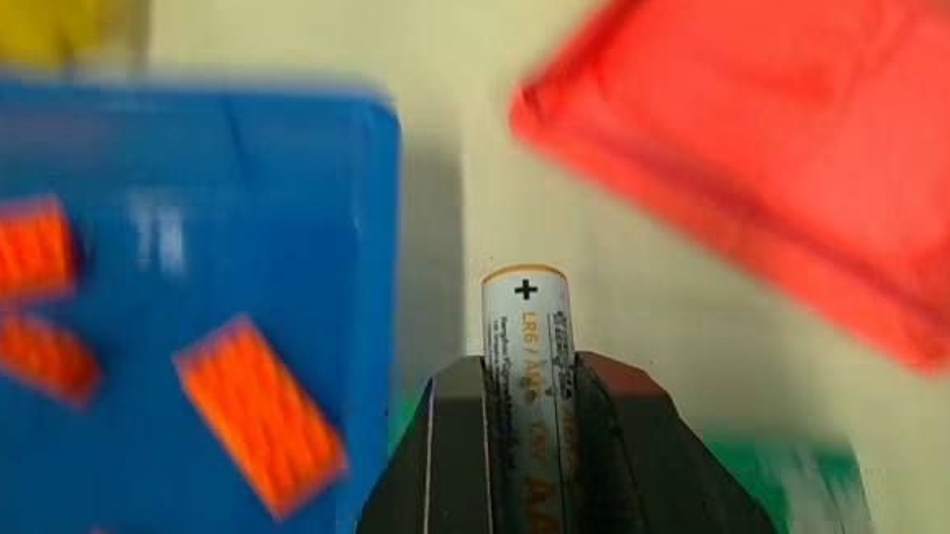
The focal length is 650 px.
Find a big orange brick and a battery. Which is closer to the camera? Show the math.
Big orange brick: pixel (249, 398), depth ≈ 22.0 cm
Battery: pixel (529, 349), depth ≈ 9.3 cm
Comparison: 9.3 < 22.0
Answer: battery
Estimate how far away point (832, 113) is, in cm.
31.5
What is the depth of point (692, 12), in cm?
32.8
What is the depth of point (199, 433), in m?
0.218
